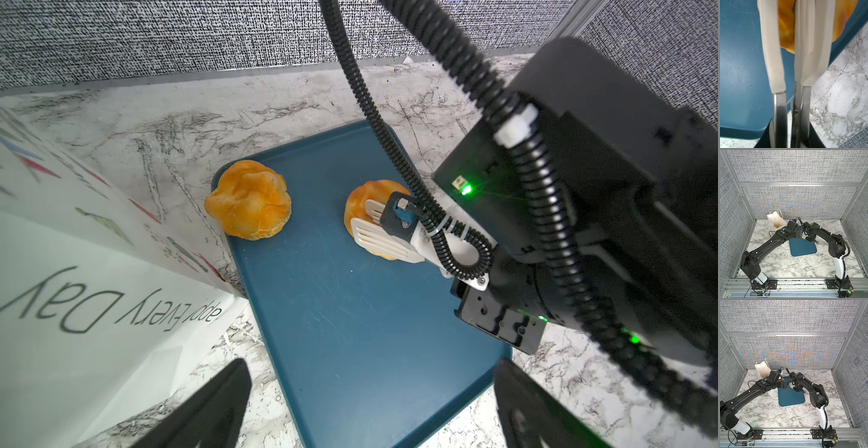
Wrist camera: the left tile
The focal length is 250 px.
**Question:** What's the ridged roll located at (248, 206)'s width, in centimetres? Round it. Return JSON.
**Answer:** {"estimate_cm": 9}

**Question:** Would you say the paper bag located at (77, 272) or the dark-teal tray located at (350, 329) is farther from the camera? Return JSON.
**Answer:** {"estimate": "dark-teal tray"}

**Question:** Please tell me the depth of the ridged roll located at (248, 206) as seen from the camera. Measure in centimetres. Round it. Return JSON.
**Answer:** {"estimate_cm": 27}

